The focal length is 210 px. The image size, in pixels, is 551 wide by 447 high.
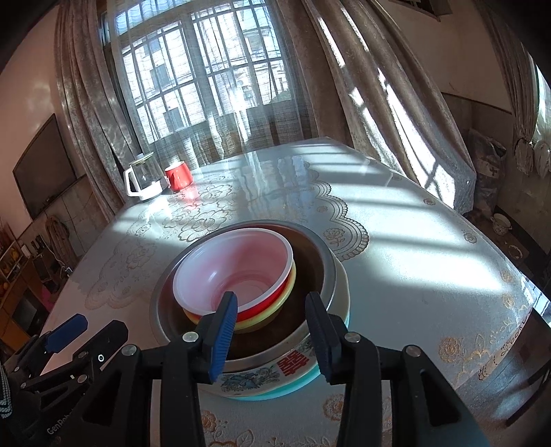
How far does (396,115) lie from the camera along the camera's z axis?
0.728 metres

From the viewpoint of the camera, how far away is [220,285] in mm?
233

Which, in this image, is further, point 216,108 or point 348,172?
point 216,108

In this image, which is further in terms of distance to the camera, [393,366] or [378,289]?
[378,289]

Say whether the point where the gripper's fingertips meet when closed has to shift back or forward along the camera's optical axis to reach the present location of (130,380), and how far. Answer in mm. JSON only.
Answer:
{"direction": "back", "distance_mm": 82}

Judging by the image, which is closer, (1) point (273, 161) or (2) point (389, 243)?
(2) point (389, 243)

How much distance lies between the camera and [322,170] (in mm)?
537

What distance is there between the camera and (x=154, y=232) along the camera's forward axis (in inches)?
18.77

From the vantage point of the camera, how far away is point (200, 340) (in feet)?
0.247

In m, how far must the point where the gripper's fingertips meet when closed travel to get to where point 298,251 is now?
0.089

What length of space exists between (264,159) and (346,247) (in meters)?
0.559

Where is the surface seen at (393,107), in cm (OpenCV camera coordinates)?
(56.2, -61.2, 71.2)

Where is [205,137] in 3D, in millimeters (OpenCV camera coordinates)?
(-381, -596, 1088)

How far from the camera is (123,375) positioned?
4.9 centimetres

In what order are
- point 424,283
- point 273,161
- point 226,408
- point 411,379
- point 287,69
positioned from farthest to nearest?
point 287,69 → point 273,161 → point 424,283 → point 226,408 → point 411,379

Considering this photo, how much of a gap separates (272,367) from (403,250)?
0.760 ft

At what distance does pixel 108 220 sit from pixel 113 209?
0.143m

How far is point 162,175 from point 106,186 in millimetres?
713

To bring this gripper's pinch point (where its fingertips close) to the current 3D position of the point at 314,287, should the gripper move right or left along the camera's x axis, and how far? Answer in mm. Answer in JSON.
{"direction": "right", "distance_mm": 37}

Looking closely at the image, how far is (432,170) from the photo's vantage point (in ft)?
2.813

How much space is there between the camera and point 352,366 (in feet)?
0.202

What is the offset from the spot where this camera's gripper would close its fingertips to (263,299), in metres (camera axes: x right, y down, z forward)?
(-0.006, 0.007, 0.022)

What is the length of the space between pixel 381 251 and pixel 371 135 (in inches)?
31.05

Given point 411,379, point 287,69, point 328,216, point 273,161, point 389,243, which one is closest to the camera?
point 411,379

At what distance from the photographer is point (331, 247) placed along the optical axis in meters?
0.295

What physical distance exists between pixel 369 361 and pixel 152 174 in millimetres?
867

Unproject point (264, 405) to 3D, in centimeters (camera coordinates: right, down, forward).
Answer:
(-0.6, 14.9, 14.8)
